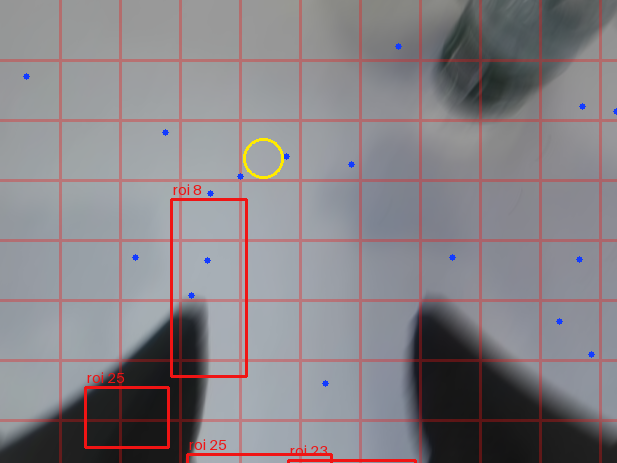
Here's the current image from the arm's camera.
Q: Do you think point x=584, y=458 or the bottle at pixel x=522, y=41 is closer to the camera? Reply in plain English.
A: Of point x=584, y=458 and the bottle at pixel x=522, y=41, the camera is closer to point x=584, y=458.
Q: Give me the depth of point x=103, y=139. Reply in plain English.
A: Seen from the camera, point x=103, y=139 lies at a depth of 32.7 cm.
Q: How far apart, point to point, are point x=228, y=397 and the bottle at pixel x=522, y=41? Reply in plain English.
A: Point x=228, y=397 and the bottle at pixel x=522, y=41 are 24.2 cm apart.
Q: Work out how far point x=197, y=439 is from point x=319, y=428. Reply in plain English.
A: Going straight from point x=197, y=439 to point x=319, y=428 covers 6.9 cm.
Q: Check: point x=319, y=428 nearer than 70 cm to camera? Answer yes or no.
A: Yes
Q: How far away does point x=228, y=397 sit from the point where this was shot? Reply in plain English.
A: The estimated depth of point x=228, y=397 from the camera is 30.8 cm.
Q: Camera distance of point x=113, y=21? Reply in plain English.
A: The distance from the camera to point x=113, y=21 is 34.0 cm.
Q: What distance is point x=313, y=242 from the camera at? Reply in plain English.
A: Along the camera's viewing axis, point x=313, y=242 is 32.4 cm out.
